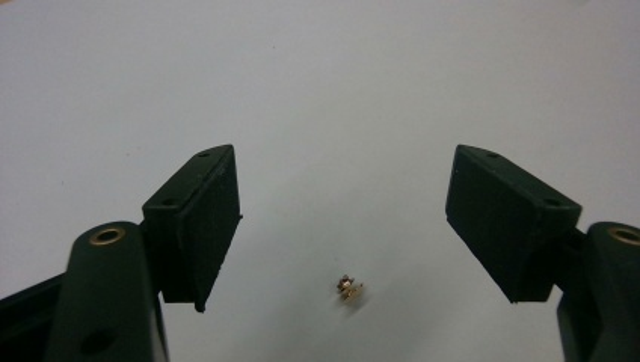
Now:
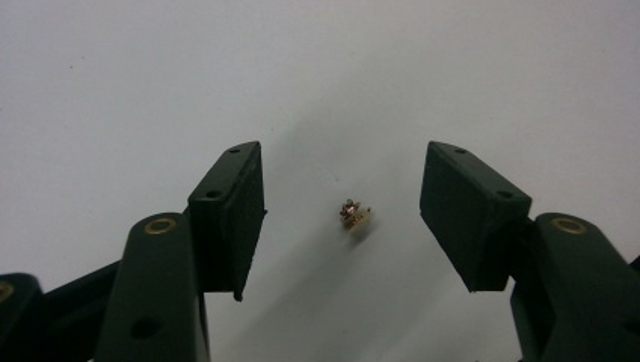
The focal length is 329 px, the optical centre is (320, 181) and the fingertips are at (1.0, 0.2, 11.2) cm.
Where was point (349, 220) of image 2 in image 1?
[344, 292]
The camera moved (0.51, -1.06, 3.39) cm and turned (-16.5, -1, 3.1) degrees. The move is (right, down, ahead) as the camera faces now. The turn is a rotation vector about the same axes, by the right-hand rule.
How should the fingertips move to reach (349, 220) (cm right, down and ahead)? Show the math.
In image 1: (344, 292)
Lens distortion: small
Without the rotation = (344, 292) rotated by (16.5, 1, -3.1) degrees = (352, 192)
Shift in y = 192 - 220 = -28 px
Pixels from centre = 192 - 181 = 11 px
Depth = (focal length * move down - pixels from centre * move ahead) / shift = (329 * (-1.06) - 11 * 3.39) / (-28) = (-348.74 - 37.29) / (-28) = -386.03 / (-28) = 13.8 cm
Right of the camera = (x - centre x) * depth / focal length = (349 - 320) * 13.8 / 329 = 1.2 cm
Down from the camera = (y - centre y) * depth / focal length = (220 - 181) * 13.8 / 329 = 1.6 cm
Offset = (right, down, depth) - fingertips = (1.2, 1.6, 13.8) - (1.0, 0.2, 11.2) = (0.2, 1.4, 2.6) cm
Between the fingers? no
